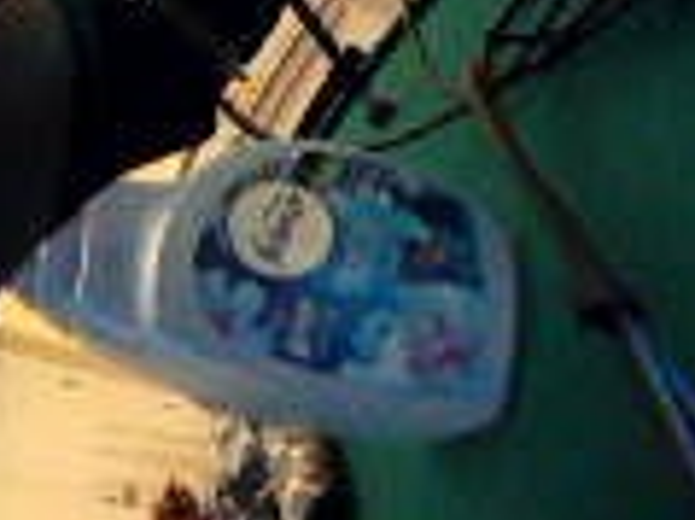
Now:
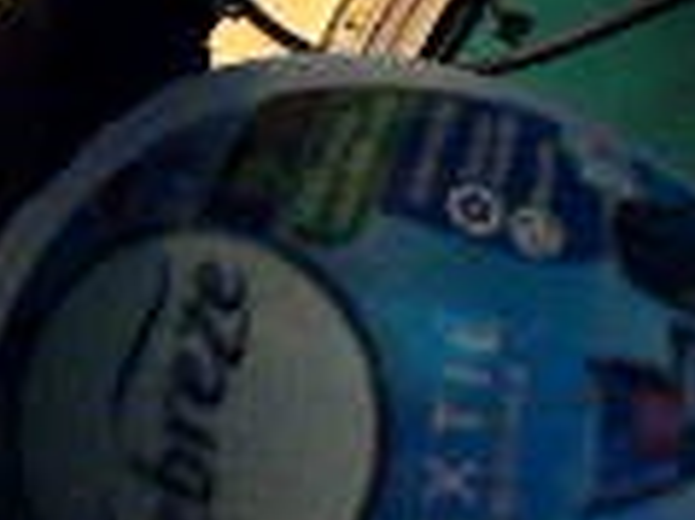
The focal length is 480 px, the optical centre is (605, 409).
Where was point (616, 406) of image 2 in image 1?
[405, 253]
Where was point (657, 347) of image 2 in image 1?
[424, 239]
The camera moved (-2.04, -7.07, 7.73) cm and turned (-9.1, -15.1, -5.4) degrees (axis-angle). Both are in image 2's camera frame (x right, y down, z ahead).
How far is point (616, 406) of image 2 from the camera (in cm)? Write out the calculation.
Match in image 1: (405, 253)
Lens distortion: too large to triangulate
Depth ≈ 5.4 cm
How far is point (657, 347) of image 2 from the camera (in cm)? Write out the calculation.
Match in image 1: (424, 239)
Lens distortion: too large to triangulate
Depth ≈ 5.9 cm
